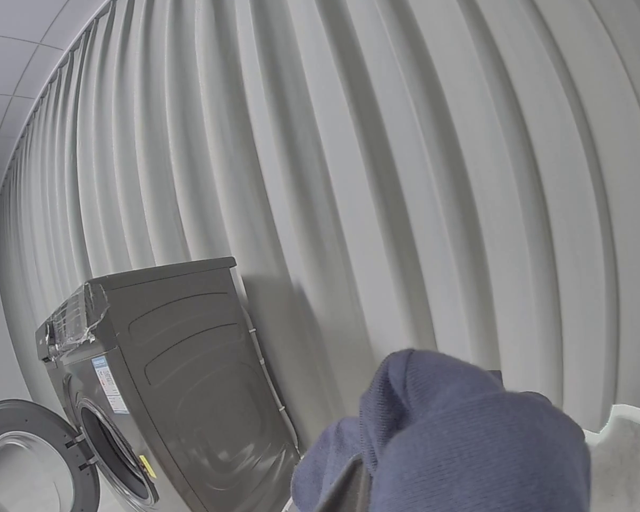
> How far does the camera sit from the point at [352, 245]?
83.7 cm
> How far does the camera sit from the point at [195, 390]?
53.7 cm
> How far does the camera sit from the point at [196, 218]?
99.0 cm
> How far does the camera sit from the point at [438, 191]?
66.7 cm
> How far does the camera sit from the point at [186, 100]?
102.7 cm
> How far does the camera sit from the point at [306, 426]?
84.9 cm
